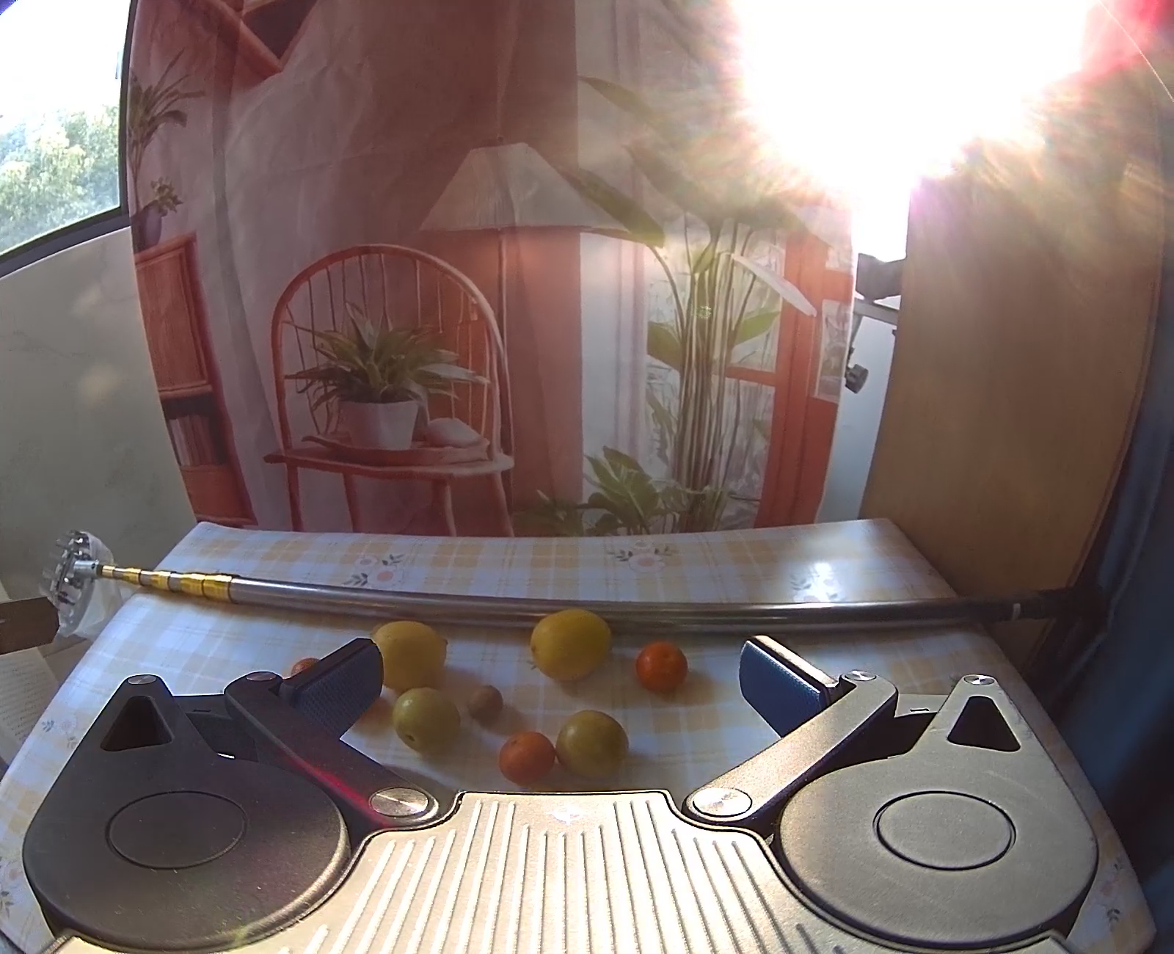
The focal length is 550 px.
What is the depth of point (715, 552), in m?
0.57
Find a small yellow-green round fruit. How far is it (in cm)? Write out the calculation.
Location: (569, 641)
Edge pixels: (533, 657), (609, 631)
Size in the image = sqrt((609 - 533)**2 + (657 - 631)**2) = 80 px
Real size ~ 6.1 cm
Distance from the camera = focal length * real size / size in the image = 550 * 6.1 / 80 = 41.9 cm
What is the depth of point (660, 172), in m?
0.61
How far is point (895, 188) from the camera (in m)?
0.61
